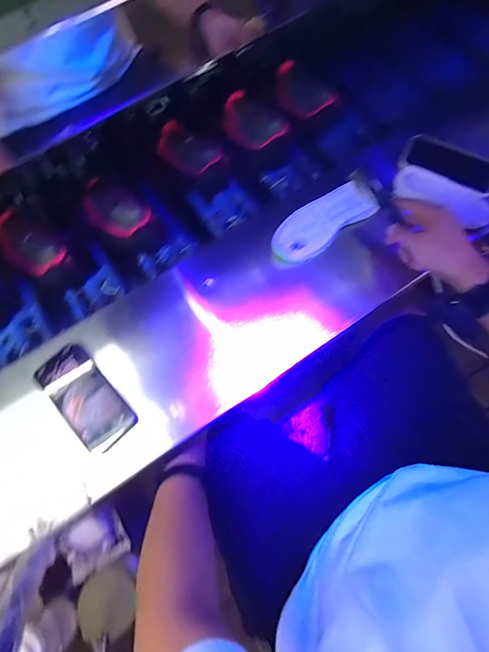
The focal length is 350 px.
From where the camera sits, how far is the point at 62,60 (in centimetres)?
70.6

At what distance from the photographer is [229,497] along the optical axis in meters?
0.65

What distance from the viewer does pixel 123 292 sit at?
24.30 inches

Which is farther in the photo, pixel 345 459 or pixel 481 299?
pixel 345 459

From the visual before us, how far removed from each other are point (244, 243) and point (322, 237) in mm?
220

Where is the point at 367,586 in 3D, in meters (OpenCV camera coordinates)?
(0.108, 0.228, 0.323)

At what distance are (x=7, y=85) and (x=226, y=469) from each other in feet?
2.96

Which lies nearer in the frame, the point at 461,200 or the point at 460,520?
the point at 460,520

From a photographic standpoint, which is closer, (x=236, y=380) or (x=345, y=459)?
(x=345, y=459)

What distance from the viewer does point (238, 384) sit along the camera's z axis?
0.73m

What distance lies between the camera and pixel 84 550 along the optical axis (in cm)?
50.1

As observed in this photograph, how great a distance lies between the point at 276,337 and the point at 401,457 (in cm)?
29.6

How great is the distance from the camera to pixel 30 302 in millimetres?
618

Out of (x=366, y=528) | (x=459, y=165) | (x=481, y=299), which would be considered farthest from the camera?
(x=459, y=165)

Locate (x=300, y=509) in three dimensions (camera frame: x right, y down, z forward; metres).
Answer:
(0.099, 0.328, 0.650)

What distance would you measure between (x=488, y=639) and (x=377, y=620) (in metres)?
0.08

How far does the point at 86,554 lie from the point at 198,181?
62.6cm

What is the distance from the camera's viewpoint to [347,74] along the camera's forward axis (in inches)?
41.49

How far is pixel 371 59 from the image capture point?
3.215ft

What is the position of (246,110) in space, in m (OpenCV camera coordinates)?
(0.004, -0.370, 0.586)

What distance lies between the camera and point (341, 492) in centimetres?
64.6

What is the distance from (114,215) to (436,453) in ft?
2.12

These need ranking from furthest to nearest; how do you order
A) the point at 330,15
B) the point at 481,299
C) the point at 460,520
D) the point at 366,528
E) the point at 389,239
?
the point at 330,15 → the point at 389,239 → the point at 481,299 → the point at 366,528 → the point at 460,520
